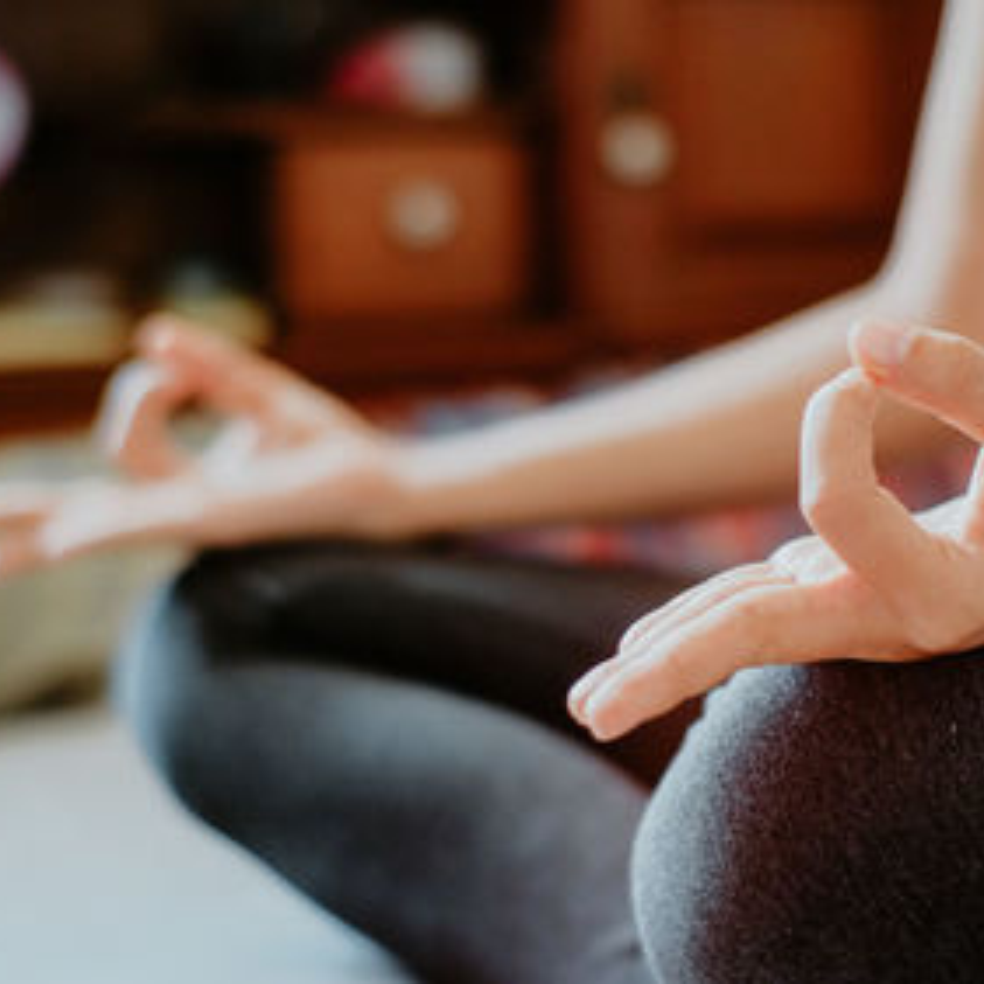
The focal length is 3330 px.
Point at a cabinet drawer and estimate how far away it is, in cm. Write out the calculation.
Pixel: (400, 229)
Opposite edges: (278, 236), (527, 222)
Apparent size = √((527 - 278)² + (236 - 222)²) = 249 px
Real size ≈ 23.0 cm
Depth = focal length × real size / apparent size = 3330 × 23.0 / 249 = 307.6 cm
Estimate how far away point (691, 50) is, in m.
3.19
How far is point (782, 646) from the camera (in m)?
1.32
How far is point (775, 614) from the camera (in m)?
1.32
